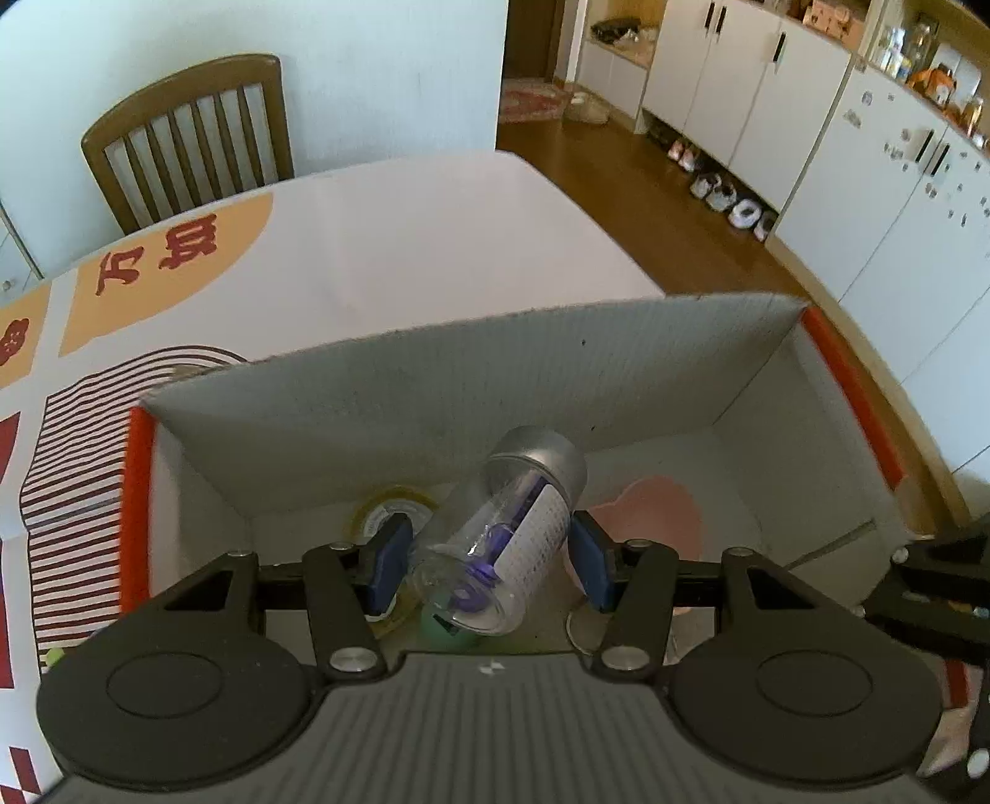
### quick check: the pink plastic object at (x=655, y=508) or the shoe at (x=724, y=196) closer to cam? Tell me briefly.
the pink plastic object

